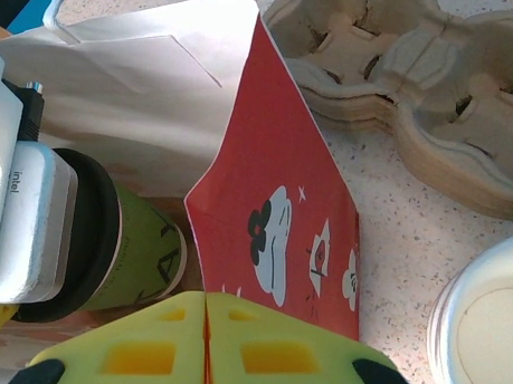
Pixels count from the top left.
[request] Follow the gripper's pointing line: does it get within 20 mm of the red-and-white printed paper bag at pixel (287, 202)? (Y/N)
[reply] N.
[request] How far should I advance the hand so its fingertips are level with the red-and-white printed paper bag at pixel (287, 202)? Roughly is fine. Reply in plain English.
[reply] The red-and-white printed paper bag at pixel (287, 202) is 62 mm ahead.
